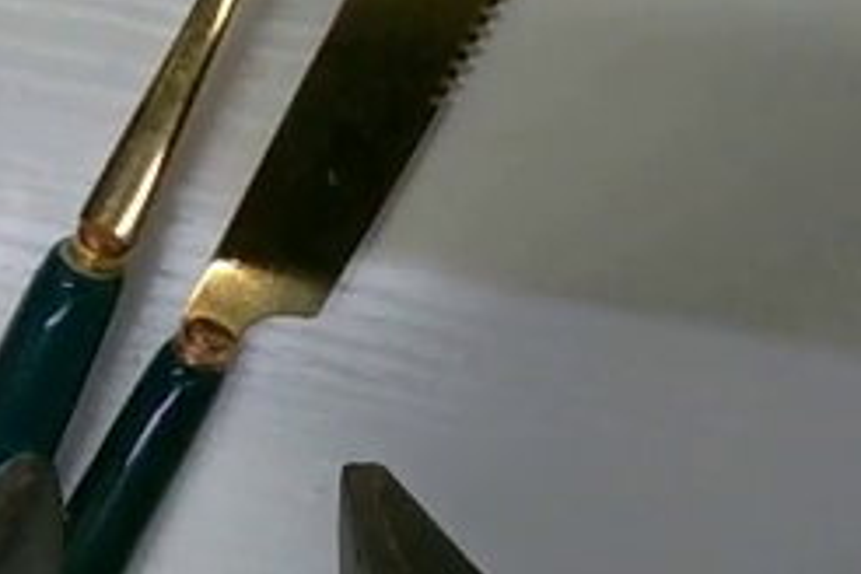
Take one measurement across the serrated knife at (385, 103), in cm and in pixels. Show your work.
Actual size ~ 1.6 cm
Edges: (314, 64), (427, 126)
Apparent size = sqrt((427 - 314)**2 + (126 - 64)**2) = 129 px
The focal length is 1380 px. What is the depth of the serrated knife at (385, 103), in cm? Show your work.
Depth = focal length * actual size / apparent size = 1380 * 1.6 / 129 = 17.1 cm
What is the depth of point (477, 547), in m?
0.190
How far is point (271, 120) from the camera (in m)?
0.172
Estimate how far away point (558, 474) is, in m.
0.182
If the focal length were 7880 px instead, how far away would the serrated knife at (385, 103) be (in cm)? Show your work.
Depth = focal length * actual size / apparent size = 7880 * 1.6 / 129 = 97.7 cm
